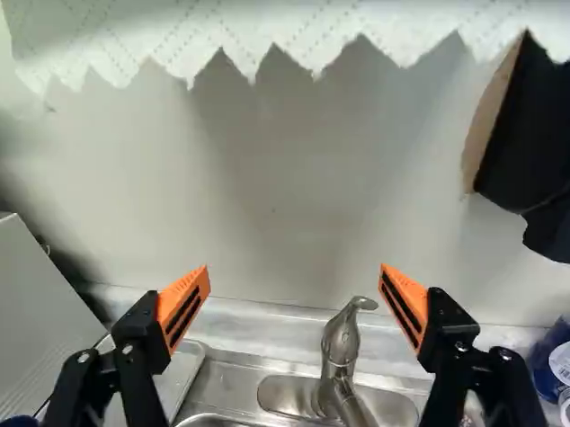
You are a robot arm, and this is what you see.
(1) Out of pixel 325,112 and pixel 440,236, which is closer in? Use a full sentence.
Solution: Checking pixel 325,112 against pixel 440,236, the one with less depth is pixel 325,112.
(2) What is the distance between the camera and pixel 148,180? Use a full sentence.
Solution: The distance between the lens and pixel 148,180 is 332 mm.
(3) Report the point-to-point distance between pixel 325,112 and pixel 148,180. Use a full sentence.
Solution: The direct distance between pixel 325,112 and pixel 148,180 works out to 273 mm.
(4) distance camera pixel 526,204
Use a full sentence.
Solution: Relative to the camera, pixel 526,204 sits at a depth of 183 mm.
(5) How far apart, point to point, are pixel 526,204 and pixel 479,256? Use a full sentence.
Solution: From pixel 526,204 to pixel 479,256 it is 140 mm.
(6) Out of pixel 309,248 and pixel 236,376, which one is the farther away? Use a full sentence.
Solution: Of pixel 309,248 and pixel 236,376, the more remote from the camera is pixel 236,376.
